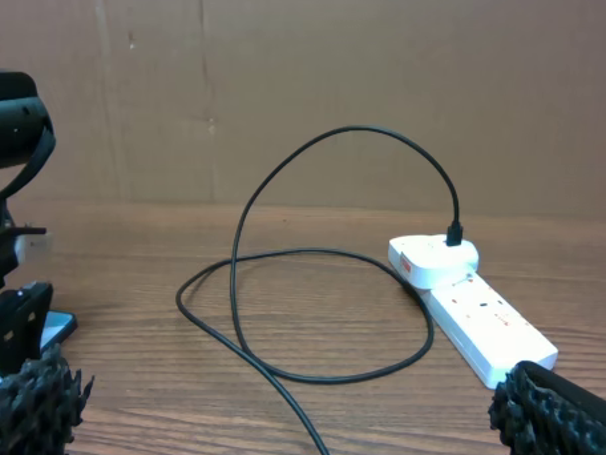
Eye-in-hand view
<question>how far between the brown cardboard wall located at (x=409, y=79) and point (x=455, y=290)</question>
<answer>29.5cm</answer>
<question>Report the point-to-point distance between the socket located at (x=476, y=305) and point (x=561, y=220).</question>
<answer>31.0cm</answer>
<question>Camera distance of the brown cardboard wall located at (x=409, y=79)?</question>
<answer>55.1cm</answer>
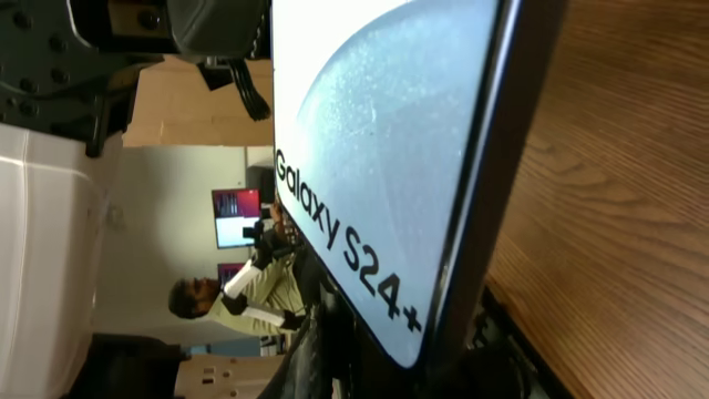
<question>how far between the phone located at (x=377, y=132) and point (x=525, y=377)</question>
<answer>40.9cm</answer>
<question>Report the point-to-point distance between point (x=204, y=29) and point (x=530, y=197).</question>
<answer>37.8cm</answer>
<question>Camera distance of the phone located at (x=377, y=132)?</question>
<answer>5.8cm</answer>
